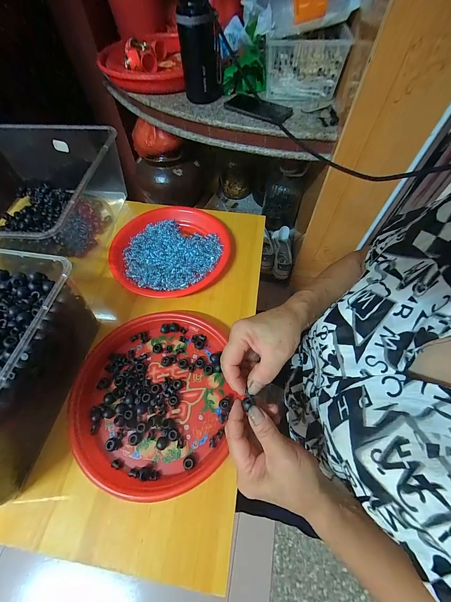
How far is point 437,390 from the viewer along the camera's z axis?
0.588ft

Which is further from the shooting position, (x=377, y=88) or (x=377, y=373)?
(x=377, y=88)

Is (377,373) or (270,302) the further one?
(270,302)

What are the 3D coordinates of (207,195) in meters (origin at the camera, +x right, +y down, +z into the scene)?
(-0.094, -0.546, 1.258)

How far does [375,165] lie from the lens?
1.895ft

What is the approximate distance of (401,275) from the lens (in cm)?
22.5

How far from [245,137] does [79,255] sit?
0.492 metres

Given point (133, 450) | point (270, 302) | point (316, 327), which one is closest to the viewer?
point (316, 327)

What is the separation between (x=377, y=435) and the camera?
0.626 ft

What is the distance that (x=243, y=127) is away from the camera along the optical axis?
601mm

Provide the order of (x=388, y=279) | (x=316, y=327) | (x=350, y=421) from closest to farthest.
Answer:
(x=350, y=421) < (x=388, y=279) < (x=316, y=327)

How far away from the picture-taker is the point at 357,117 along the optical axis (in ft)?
1.677

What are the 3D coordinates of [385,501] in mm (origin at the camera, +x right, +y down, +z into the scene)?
(119, 149, 180)

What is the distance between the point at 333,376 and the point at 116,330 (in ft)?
1.019

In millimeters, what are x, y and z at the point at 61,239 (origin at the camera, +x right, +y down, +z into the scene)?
(-324, -122, 479)

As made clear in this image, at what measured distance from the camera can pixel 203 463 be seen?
0.303m

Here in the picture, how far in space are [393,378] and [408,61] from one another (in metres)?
0.565

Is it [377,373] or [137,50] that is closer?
[377,373]

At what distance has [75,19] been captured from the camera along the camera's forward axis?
2.124 feet

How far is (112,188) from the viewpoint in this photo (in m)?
0.566

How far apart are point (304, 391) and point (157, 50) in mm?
1007

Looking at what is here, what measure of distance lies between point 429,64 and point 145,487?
79.3cm

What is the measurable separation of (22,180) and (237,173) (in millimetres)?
934
